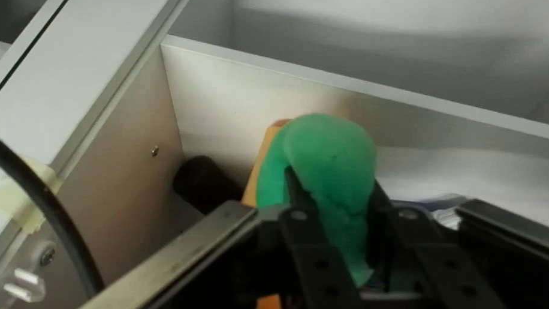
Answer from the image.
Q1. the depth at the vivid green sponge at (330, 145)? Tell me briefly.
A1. Maybe 6.4 inches.

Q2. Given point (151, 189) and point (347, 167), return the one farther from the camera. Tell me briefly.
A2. point (151, 189)

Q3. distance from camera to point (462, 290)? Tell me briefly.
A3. About 3.5 inches from the camera.

